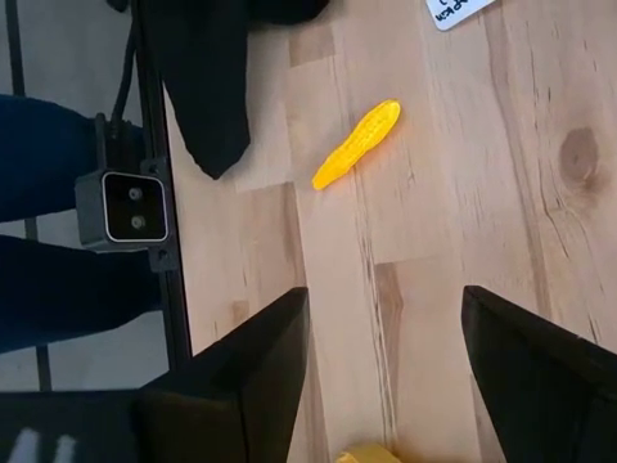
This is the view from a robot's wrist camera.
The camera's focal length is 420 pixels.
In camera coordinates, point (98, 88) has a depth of 155.2cm.
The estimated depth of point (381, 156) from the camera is 23.2cm.
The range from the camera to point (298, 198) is 25.6cm.
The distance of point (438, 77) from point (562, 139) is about 7.1cm.
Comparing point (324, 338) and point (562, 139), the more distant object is point (324, 338).
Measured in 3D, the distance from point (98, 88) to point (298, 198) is 156.6cm.
